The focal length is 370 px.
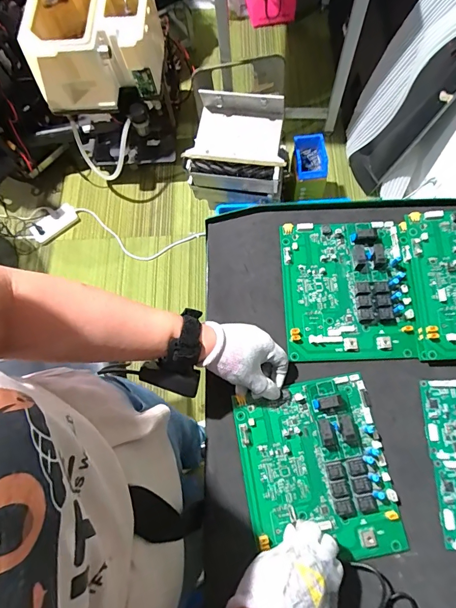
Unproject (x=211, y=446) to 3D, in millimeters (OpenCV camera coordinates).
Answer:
(-20, 180, 486)

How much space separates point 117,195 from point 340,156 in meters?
0.949

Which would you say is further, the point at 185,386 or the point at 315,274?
the point at 315,274

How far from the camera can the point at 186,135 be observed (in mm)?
1677

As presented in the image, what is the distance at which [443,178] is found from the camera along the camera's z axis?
1.222 m

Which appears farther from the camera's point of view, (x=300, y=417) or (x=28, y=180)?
(x=28, y=180)

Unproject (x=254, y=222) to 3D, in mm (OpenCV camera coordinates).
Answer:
(42, -123, 558)

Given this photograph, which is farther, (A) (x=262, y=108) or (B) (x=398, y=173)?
(B) (x=398, y=173)

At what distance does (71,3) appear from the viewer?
1260 mm

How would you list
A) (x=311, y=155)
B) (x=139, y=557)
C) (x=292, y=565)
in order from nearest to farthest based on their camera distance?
(x=139, y=557)
(x=292, y=565)
(x=311, y=155)

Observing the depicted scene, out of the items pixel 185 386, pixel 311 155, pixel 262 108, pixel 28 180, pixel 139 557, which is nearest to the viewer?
pixel 139 557

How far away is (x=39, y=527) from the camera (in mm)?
196

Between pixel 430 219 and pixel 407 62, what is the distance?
93.1 cm

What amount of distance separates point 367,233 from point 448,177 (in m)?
0.944

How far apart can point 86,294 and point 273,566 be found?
0.317m

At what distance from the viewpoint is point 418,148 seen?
1241 mm

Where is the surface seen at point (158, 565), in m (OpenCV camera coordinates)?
(-0.062, 0.237, 0.355)

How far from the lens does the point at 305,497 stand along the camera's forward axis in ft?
1.496

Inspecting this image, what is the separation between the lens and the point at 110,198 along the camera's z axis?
1605 millimetres

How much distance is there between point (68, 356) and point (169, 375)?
0.366ft

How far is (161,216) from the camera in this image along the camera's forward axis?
1.565 meters

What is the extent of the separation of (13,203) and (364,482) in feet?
5.700

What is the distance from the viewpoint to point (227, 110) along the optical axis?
1.160 meters
